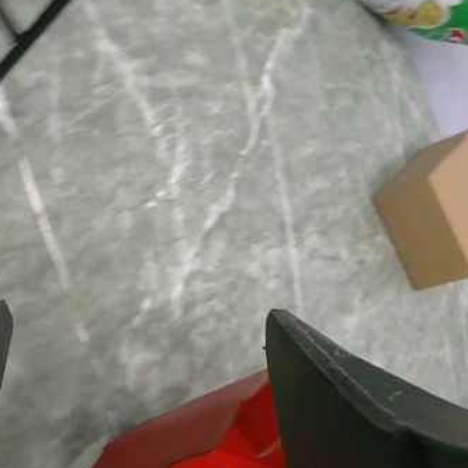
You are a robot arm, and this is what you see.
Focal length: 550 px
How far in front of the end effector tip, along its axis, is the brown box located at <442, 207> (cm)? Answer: 23.2 centimeters
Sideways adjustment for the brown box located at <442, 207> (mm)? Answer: Right 233 millimeters
